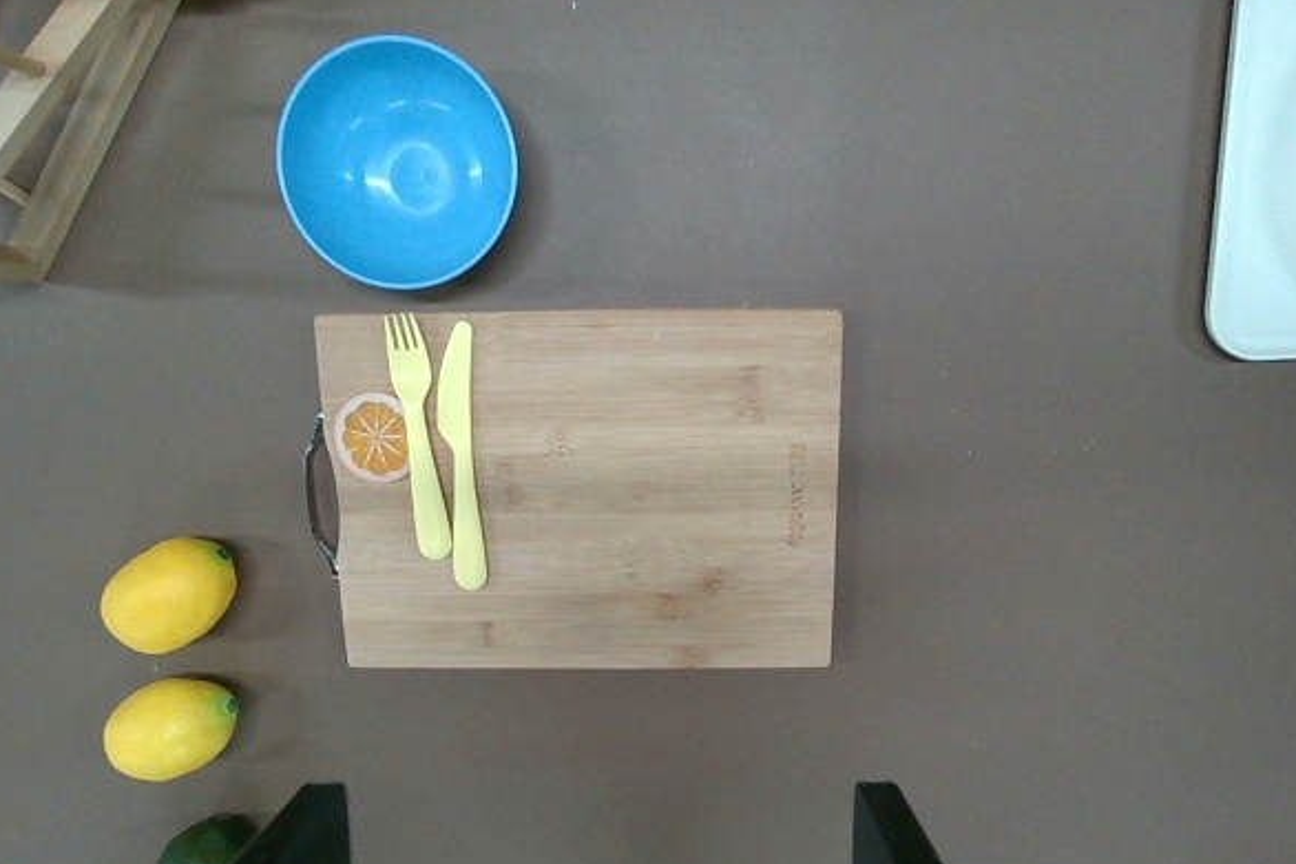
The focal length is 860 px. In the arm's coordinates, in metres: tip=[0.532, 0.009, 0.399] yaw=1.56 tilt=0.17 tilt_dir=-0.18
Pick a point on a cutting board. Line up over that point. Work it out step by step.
Cutting board: pixel (657, 445)
Where the gripper would land: (657, 422)
Error right in the image ~ 0.000 m
Error up in the image ~ -0.015 m
Image right, in the arm's axes = (cos(yaw), sin(yaw)) = (cos(1.56), sin(1.56)) = (0.011, 1.000)
Image up, in the arm's axes = (-sin(yaw), cos(yaw)) = (-1.000, 0.011)
Move = error right * image right + error up * image up = 0.000 * (0.011, 1.000) + (-0.015) * (-1.000, 0.011) = (0.015, 0.000) m
New position = tip + move = (0.532, 0.009) + (0.015, 0.000) = (0.547, 0.009) m
Length of the move = sqrt(0.015**2 + 0.000**2) = 0.015 m
Lined up before moving (within 0.02 m)? 0.015 < 0.02, so yes
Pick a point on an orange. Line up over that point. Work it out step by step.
Orange: pixel (372, 447)
Where the gripper would land: (657, 422)
Error right in the image ~ -0.182 m
Error up in the image ~ -0.012 m
Image right, in the arm's axes = (cos(yaw), sin(yaw)) = (cos(1.56), sin(1.56)) = (0.011, 1.000)
Image up, in the arm's axes = (-sin(yaw), cos(yaw)) = (-1.000, 0.011)
Move = error right * image right + error up * image up = -0.182 * (0.011, 1.000) + (-0.012) * (-1.000, 0.011) = (0.010, -0.182) m
New position = tip + move = (0.532, 0.009) + (0.010, -0.182) = (0.542, -0.173) m
Length of the move = sqrt(0.010**2 + (-0.182)**2) = 0.182 m
Lined up before moving (within 0.02 m)? 0.182 >= 0.02, so no
